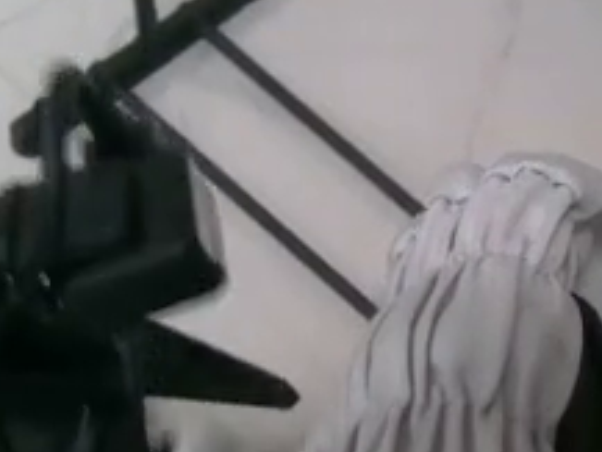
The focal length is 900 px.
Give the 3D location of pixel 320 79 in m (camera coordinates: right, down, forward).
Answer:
(0.030, -0.190, 1.223)

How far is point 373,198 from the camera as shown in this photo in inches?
44.98

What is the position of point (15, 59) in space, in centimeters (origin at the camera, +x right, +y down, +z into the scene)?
(-34.2, -19.8, 118.9)

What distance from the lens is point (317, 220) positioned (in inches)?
44.18

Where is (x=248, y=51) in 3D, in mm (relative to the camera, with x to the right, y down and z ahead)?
(-63, -224, 1232)

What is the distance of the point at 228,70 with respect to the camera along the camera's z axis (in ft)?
3.975

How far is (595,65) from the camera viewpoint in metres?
1.277

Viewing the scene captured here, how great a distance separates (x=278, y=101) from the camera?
1194mm

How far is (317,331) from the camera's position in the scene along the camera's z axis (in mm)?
1054

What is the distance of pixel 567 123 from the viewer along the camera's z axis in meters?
1.228

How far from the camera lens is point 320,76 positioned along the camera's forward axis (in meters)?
1.225

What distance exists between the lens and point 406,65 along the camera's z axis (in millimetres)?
1245
